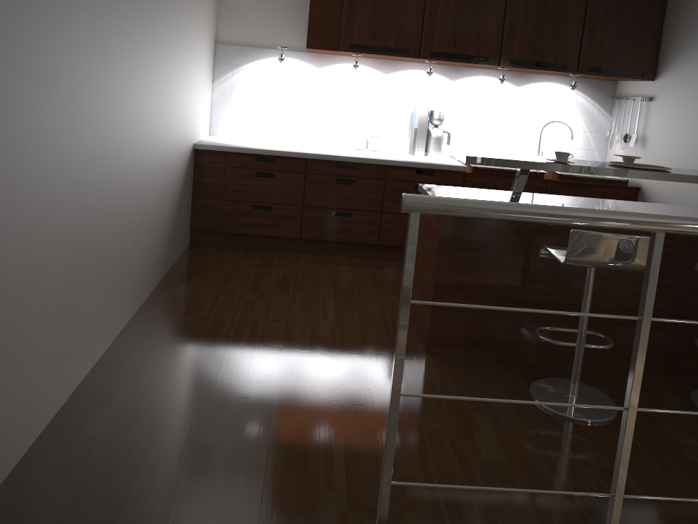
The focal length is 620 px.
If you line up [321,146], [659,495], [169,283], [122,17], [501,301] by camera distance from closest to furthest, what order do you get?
[659,495] < [122,17] < [501,301] < [169,283] < [321,146]

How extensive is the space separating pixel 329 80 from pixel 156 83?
209 centimetres

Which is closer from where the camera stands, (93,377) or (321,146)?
(93,377)

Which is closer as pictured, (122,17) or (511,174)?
(122,17)

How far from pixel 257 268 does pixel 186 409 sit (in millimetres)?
1934

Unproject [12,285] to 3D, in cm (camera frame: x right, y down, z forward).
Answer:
(-105, 7, 198)

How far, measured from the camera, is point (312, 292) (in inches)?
161

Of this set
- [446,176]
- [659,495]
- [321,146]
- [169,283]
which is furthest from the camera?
[321,146]

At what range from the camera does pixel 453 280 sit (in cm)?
326

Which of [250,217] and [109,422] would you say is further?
[250,217]

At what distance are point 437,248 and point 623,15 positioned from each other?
2.76 metres

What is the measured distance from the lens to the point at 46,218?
2160 millimetres

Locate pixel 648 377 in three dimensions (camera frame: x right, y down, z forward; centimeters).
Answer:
(154, 58, 335)

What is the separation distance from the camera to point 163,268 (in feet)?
13.4

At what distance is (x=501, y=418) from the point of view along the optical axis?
2.81 metres

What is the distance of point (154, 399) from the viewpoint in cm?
269

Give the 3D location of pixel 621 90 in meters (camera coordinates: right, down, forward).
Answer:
(2.35, -1.47, 5.21)

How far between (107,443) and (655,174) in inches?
104

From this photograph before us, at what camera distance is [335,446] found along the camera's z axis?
2493 millimetres

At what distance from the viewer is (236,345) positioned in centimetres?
325

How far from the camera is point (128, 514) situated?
205 centimetres

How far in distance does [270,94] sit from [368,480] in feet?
12.0

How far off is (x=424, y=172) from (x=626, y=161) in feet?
6.23
